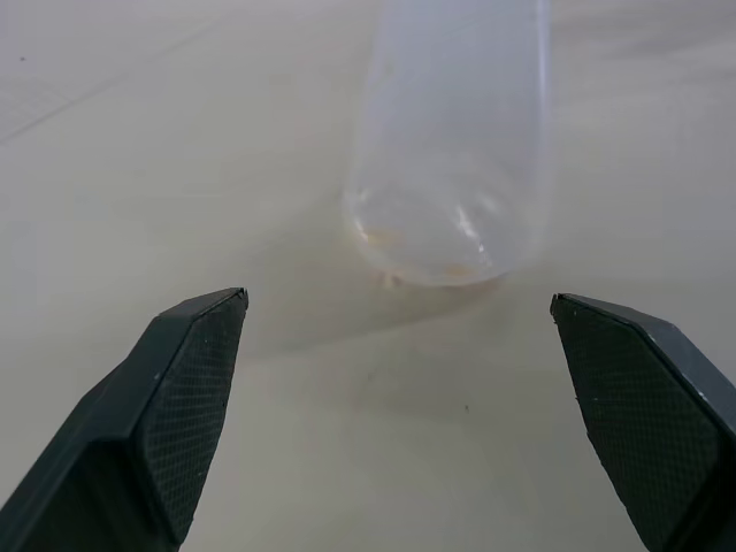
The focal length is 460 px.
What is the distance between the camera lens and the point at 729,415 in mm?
58

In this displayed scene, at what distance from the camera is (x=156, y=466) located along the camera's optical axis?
5.9 cm

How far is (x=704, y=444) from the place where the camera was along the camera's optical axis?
5.8 centimetres

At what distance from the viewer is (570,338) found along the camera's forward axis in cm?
9.5

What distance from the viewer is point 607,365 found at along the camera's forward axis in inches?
3.14

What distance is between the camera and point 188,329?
7.1 cm

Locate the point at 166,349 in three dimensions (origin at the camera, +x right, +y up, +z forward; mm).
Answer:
(-29, -11, 66)

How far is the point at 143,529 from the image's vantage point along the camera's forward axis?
0.061 meters

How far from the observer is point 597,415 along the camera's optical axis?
8.2cm

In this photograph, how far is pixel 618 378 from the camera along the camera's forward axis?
76mm

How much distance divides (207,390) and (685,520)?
0.073m

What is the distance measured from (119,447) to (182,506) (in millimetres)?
18

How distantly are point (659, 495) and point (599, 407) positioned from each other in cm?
1.8

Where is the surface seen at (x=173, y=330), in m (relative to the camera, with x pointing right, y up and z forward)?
(-0.030, -0.008, 0.070)

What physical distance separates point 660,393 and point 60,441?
0.082 meters

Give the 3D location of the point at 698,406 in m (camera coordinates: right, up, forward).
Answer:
(0.044, -0.017, 0.060)

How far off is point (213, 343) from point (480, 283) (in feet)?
0.321
